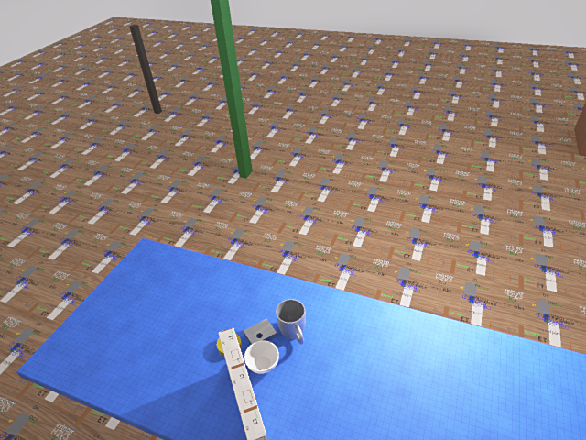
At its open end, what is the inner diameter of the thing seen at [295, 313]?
6.9cm
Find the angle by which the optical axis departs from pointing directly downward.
49 deg
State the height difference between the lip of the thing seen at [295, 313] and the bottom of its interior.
7.6cm
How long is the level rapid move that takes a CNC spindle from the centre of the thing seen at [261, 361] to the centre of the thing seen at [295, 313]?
12.1cm
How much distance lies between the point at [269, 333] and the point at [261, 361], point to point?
7.5cm
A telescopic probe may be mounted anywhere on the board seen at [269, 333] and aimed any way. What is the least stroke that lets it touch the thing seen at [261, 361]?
1.0cm
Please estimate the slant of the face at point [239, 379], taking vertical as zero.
90 deg
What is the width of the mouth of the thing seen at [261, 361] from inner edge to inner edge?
7.7cm
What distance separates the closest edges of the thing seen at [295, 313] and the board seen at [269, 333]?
1.1cm
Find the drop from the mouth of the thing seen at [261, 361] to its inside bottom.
3.4cm
